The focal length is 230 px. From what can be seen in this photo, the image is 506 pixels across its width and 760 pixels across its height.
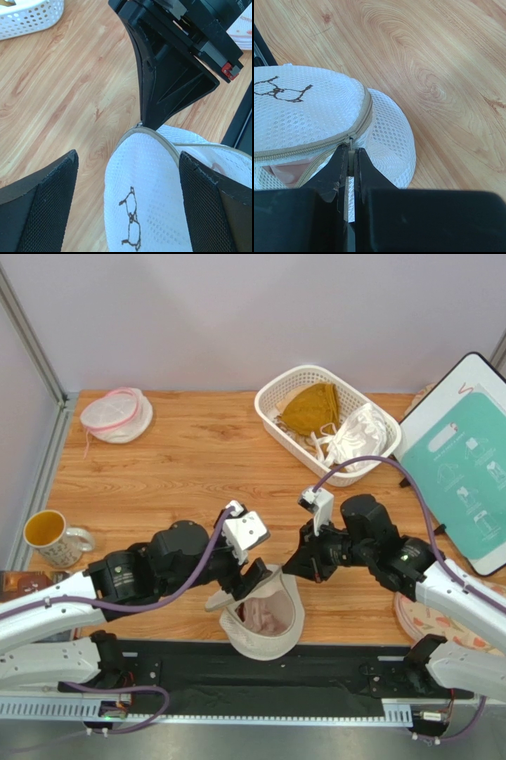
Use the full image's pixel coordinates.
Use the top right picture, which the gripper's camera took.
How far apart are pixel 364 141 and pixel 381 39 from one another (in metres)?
0.195

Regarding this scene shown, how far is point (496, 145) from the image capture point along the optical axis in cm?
25.0

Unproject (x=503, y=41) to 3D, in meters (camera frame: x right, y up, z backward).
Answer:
(0.130, 0.089, -0.254)

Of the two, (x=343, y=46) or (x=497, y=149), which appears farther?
(x=343, y=46)

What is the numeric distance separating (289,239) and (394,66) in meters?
0.283

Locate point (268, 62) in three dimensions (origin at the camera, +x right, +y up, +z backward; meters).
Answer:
(-0.199, 0.113, -0.382)

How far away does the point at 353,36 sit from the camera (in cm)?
32.0

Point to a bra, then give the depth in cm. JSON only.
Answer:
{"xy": [275, 89], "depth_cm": 17.6}

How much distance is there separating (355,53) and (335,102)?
0.168 metres

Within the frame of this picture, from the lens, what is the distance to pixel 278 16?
0.377 m

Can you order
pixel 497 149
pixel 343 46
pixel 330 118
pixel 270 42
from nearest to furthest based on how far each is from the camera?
pixel 330 118 < pixel 497 149 < pixel 343 46 < pixel 270 42

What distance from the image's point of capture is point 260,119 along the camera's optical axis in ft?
0.480

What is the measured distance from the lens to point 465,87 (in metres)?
0.264

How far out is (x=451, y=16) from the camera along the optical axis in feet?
0.899

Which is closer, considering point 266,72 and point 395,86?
point 266,72

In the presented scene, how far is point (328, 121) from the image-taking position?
0.497 feet

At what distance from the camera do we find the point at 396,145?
0.712 ft

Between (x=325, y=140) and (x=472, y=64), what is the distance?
200mm
